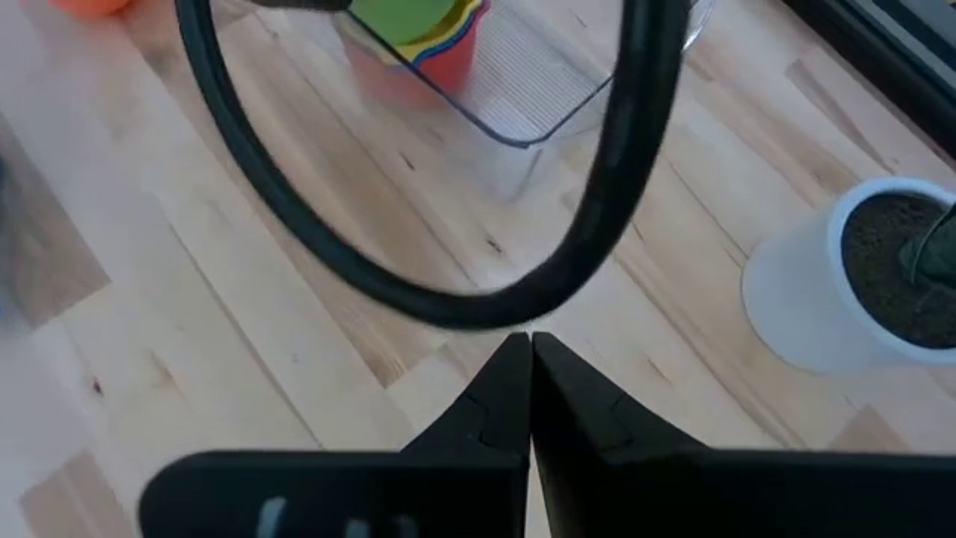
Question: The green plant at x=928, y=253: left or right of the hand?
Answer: right

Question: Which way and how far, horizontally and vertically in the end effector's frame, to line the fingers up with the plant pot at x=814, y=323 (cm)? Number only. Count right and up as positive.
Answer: [16.2, -5.8]

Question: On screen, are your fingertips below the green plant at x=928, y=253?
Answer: yes

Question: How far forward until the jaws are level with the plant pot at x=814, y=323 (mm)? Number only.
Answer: 130

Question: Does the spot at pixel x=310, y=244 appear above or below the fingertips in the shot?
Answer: above

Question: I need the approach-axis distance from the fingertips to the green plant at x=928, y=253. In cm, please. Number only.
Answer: 10.8

